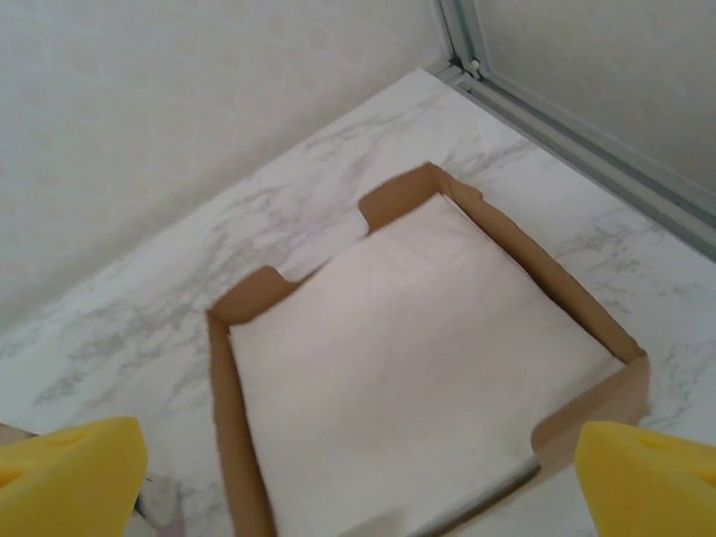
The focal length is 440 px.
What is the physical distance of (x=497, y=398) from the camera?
234mm

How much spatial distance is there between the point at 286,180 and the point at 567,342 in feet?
1.212

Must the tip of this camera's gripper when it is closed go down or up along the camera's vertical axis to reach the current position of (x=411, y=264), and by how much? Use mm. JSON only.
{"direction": "up", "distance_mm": 41}

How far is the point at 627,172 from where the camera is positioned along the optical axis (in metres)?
0.346

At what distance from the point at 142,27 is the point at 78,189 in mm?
207

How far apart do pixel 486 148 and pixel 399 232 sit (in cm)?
13.4

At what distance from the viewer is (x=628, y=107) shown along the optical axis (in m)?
0.359

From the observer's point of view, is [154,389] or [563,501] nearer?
[563,501]

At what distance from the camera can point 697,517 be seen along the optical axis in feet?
0.204

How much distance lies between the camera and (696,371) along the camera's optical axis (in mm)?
223

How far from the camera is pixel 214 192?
58.7 centimetres

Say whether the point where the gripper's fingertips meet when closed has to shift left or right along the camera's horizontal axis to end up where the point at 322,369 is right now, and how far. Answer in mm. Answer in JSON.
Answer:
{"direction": "left", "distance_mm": 24}

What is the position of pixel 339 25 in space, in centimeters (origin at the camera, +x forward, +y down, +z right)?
(50.5, -28.5, -2.1)

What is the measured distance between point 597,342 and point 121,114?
1.693ft

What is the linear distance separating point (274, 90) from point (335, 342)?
1.182 feet

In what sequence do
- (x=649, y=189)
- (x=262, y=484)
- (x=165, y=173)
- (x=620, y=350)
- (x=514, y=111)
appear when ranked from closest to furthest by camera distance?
(x=620, y=350) → (x=262, y=484) → (x=649, y=189) → (x=514, y=111) → (x=165, y=173)

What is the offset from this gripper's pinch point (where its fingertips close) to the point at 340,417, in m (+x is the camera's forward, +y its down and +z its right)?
(0.175, 0.053, -0.011)

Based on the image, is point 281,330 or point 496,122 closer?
point 281,330

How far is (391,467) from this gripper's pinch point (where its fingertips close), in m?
0.159

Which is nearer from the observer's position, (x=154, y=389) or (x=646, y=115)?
(x=646, y=115)

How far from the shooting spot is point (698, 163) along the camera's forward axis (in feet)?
1.046

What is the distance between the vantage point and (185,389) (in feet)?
1.230

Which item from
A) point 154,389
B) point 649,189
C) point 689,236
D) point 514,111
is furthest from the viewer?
point 514,111

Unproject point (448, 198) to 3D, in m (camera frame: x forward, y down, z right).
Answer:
(0.340, -0.057, 0.070)

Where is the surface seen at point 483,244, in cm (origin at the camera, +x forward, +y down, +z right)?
(29.4, -1.9, 8.4)

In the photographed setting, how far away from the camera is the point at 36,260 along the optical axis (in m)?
0.566

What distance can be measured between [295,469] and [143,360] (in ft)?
0.788
